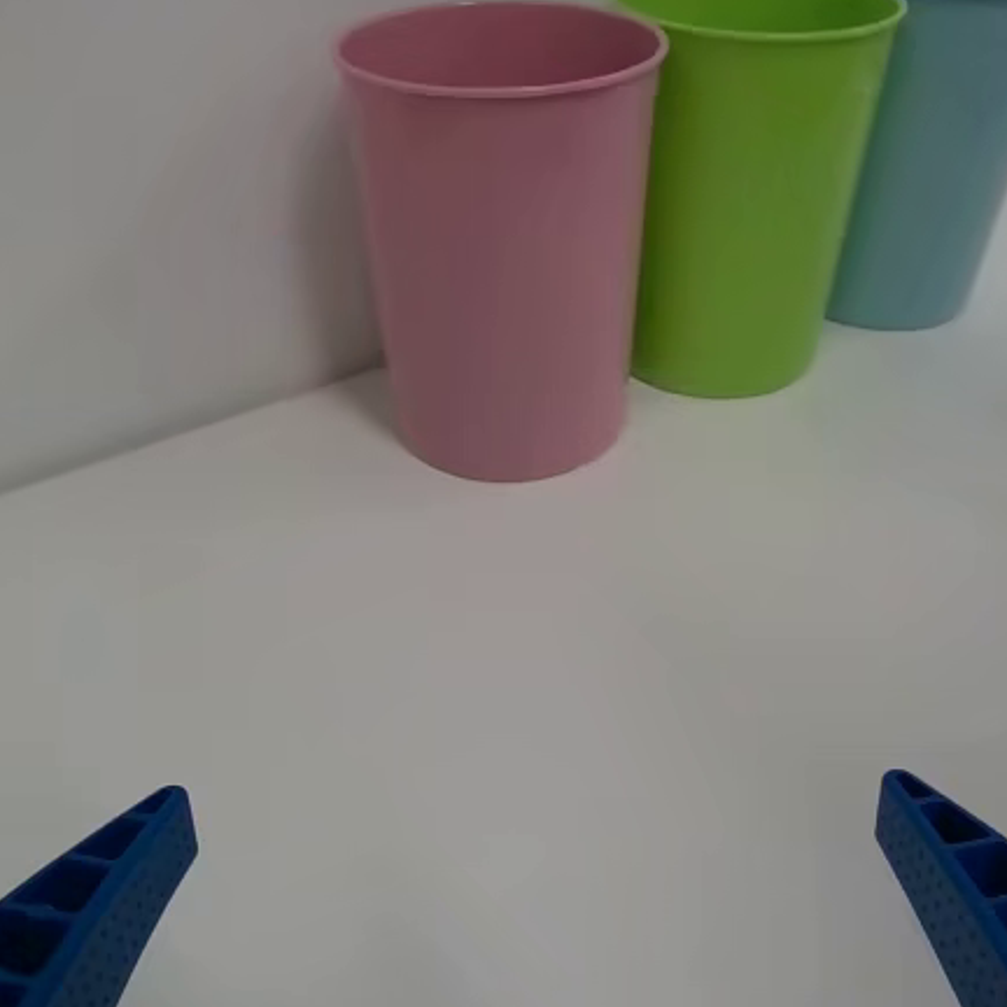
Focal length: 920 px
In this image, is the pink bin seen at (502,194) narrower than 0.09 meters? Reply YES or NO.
NO

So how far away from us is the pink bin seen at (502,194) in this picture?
approximately 431 millimeters

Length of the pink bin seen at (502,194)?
approximately 267 millimeters

